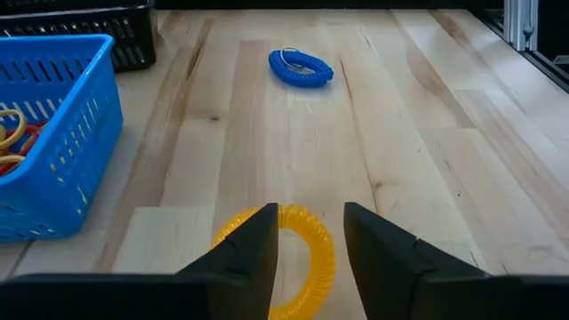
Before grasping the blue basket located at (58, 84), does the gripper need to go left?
yes
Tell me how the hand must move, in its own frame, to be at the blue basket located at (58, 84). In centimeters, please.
left 15.4 / up 4.0 / forward 8.7
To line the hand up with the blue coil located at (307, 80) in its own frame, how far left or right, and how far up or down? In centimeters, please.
right 0.5 / up 3.9
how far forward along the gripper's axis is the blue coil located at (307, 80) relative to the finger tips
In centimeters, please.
14.4
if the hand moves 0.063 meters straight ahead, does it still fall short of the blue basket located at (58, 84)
yes
